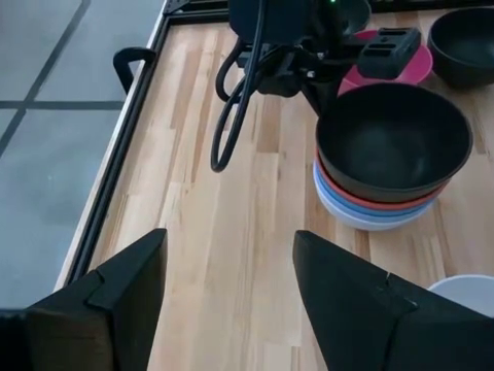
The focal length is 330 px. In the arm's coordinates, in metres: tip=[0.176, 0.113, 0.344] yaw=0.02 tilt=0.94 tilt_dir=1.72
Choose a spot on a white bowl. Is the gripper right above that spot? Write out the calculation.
White bowl: pixel (490, 295)
Going straight down, the gripper lands at: (270, 361)
Gap right in the picture ≈ 0.240 m
Gap up in the picture ≈ 0.051 m
Picture right, in the arm's axes = (cos(yaw), sin(yaw)) = (cos(0.02), sin(0.02)) = (1.000, 0.020)
Picture up, in the arm's axes = (-sin(yaw), cos(yaw)) = (-0.020, 1.000)
Move = gap right × picture right + gap up × picture up = 0.240 × (1.000, 0.020) + 0.051 × (-0.020, 1.000) = (0.239, 0.056) m
Goal = tip + move = (0.176, 0.113) + (0.239, 0.056) = (0.415, 0.169) m
Distance to move = √(0.239² + 0.056²) = 0.245 m
Lined up (within 0.02 m)? 0.245 ≥ 0.02, so no
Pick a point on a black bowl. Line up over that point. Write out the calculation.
Black bowl: pixel (394, 138)
Going straight down, the gripper lands at: (270, 361)
Gap right in the picture ≈ 0.186 m
Gap up in the picture ≈ 0.238 m
Picture right, in the arm's axes = (cos(yaw), sin(yaw)) = (cos(0.02), sin(0.02)) = (1.000, 0.020)
Picture up, in the arm's axes = (-sin(yaw), cos(yaw)) = (-0.020, 1.000)
Move = gap right × picture right + gap up × picture up = 0.186 × (1.000, 0.020) + 0.238 × (-0.020, 1.000) = (0.181, 0.242) m
Goal = tip + move = (0.176, 0.113) + (0.181, 0.242) = (0.357, 0.355) m
Distance to move = √(0.181² + 0.242²) = 0.302 m
Lined up before the move (within 0.02 m)? 0.302 ≥ 0.02, so no
